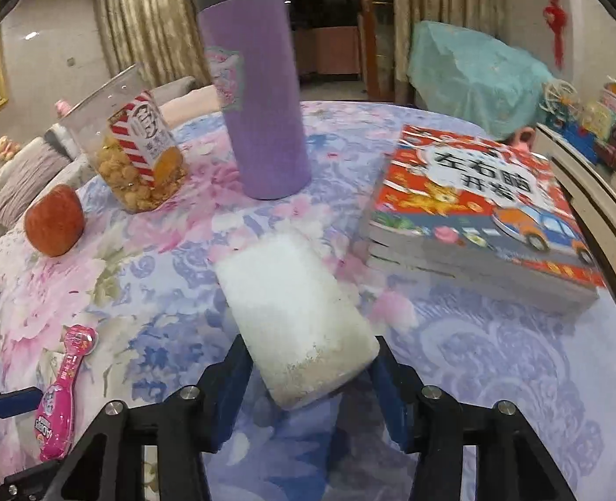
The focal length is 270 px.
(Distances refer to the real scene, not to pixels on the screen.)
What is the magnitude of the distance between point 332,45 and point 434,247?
141.71 inches

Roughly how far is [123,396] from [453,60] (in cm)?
187.0

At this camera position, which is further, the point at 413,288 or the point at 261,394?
the point at 413,288

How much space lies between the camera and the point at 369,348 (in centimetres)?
9.5

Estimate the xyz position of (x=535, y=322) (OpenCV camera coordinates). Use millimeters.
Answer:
(131, 38, 110)

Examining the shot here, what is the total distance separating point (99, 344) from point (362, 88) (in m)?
3.135

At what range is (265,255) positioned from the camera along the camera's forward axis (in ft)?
0.412

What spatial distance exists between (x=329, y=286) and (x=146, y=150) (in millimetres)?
226

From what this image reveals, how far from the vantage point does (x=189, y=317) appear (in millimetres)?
146

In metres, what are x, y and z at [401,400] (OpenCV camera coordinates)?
(0.029, 0.045, 0.069)

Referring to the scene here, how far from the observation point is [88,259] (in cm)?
20.8

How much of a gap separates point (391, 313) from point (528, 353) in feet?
0.274

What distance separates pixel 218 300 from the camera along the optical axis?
0.153 m

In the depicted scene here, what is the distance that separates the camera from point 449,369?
4.18 inches

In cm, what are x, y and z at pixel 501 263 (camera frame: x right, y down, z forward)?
(10.3, 0.5, 11.7)

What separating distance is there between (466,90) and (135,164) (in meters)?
1.538

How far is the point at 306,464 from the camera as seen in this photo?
84 millimetres

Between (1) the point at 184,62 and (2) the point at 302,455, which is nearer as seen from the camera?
(2) the point at 302,455

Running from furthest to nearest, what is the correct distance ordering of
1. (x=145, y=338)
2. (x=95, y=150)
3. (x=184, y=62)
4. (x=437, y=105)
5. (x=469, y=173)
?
(x=184, y=62)
(x=437, y=105)
(x=95, y=150)
(x=469, y=173)
(x=145, y=338)

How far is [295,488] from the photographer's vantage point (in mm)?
76

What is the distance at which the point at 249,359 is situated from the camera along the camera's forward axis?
0.335 feet

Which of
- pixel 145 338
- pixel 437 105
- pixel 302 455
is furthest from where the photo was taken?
pixel 437 105

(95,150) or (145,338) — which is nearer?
(145,338)
